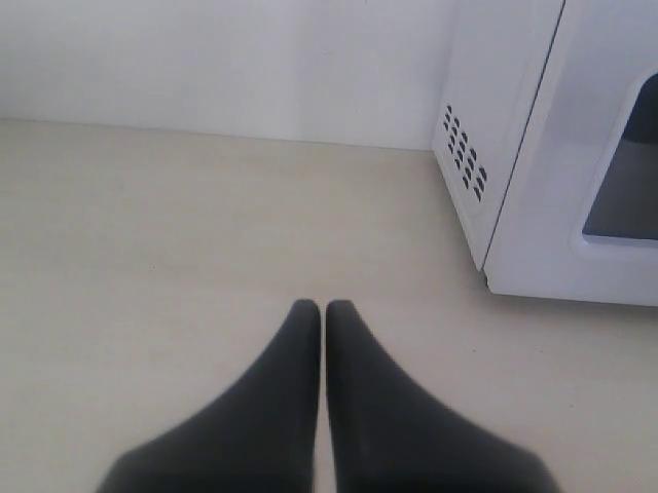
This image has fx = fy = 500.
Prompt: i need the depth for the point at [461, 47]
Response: 545 millimeters

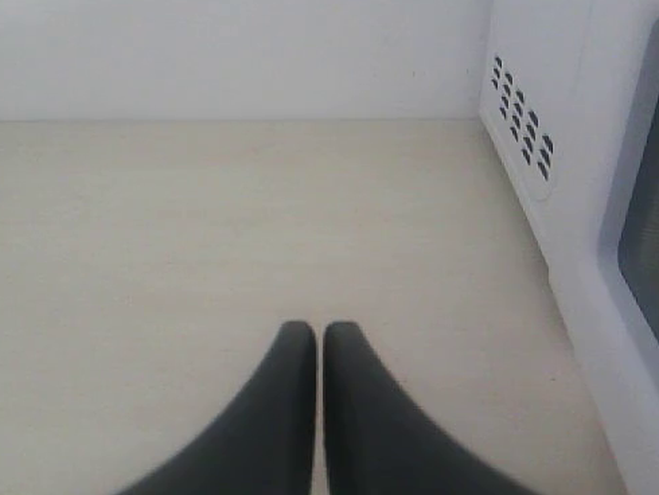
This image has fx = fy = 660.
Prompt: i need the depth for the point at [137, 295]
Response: 442 millimeters

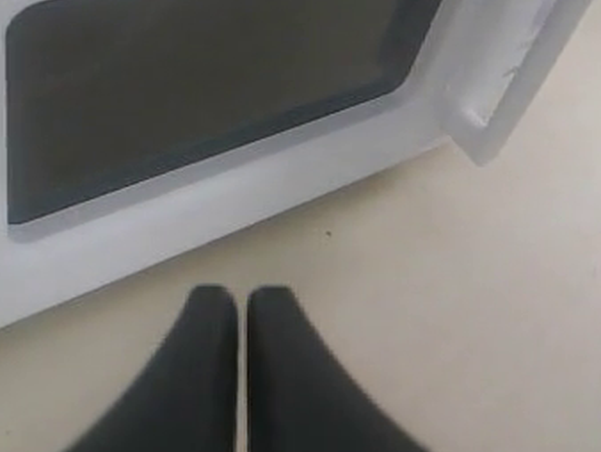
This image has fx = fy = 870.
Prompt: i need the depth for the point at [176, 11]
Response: 321 millimeters

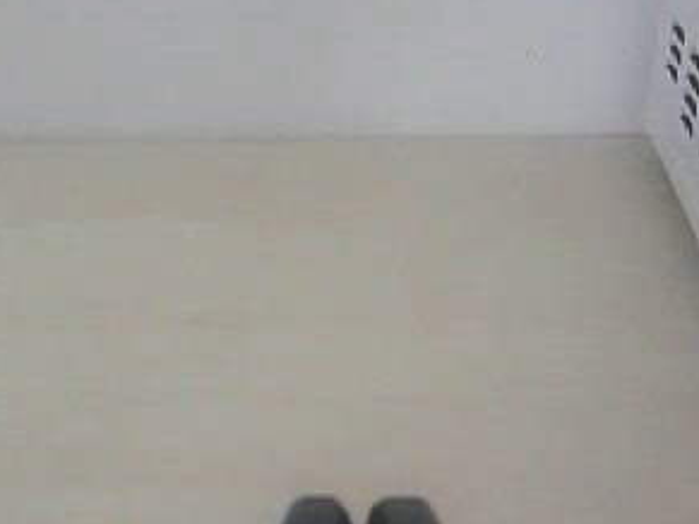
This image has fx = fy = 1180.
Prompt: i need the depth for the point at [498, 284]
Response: 537 millimeters

